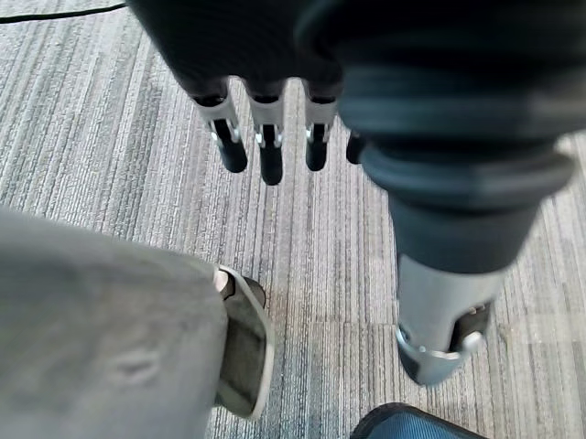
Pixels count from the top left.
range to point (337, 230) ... 18.3 in
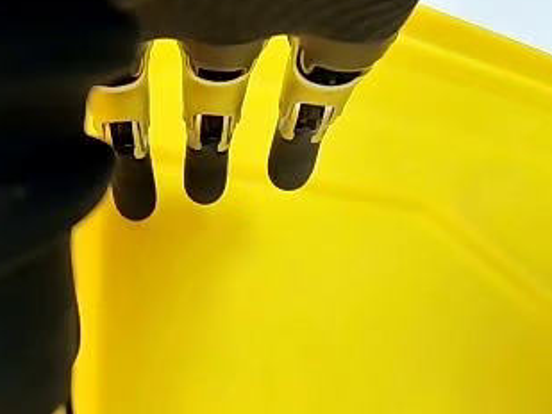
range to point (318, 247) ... 9.0 in
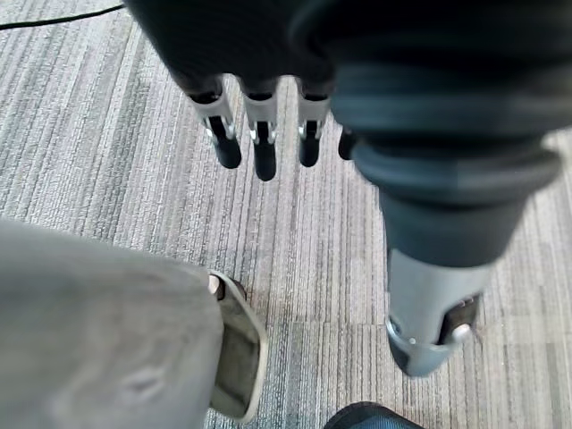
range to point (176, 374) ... 4.4 in
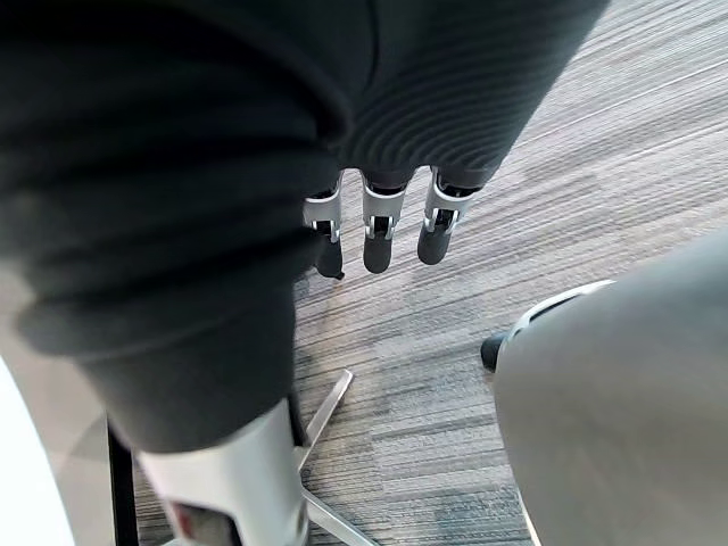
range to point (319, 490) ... 25.2 in
